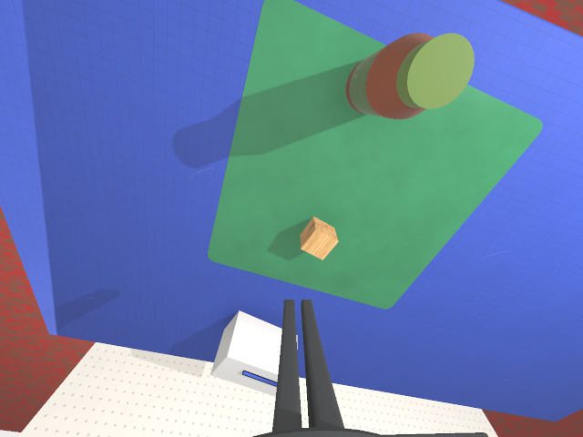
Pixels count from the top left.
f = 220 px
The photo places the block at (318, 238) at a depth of 242 mm.
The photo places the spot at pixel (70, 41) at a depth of 187 mm.
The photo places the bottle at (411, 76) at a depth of 104 mm.
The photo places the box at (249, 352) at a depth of 303 mm.
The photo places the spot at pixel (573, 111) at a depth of 207 mm.
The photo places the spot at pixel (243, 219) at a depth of 267 mm.
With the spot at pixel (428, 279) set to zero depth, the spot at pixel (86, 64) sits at -115 mm.
